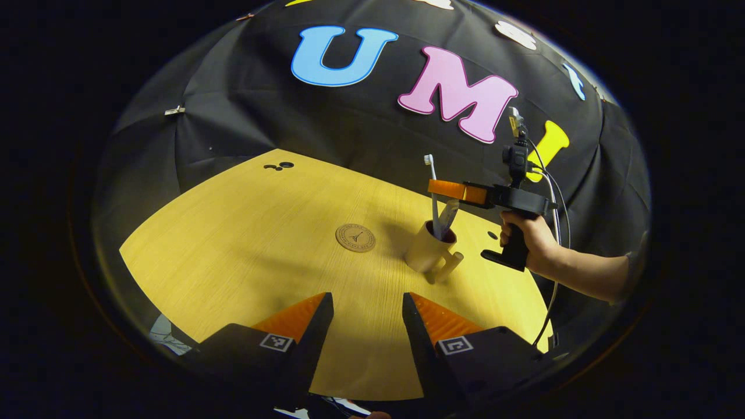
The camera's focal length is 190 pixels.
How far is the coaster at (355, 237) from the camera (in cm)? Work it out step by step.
Real size: about 9.0 cm
Opposite edges: (335, 234), (375, 242)
Size in the image = sqrt((375 - 335)^2 + (242 - 234)^2) = 41 px
Distance from the camera = focal length * real size / size in the image = 190 * 9.0 / 41 = 41.7 cm
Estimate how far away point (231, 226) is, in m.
0.297
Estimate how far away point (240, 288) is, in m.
0.207
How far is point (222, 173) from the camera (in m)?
0.421
